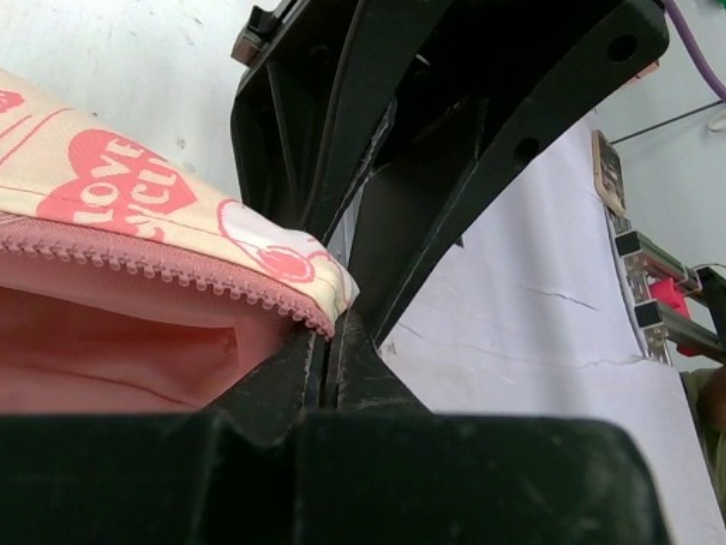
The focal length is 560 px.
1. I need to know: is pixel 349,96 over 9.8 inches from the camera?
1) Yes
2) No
2)
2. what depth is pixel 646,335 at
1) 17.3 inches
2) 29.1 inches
2)
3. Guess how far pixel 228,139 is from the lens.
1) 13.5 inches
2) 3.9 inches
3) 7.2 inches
1)
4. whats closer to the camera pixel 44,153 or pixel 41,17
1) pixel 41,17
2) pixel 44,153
2)
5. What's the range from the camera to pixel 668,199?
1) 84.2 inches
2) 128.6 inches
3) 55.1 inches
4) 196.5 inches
1)
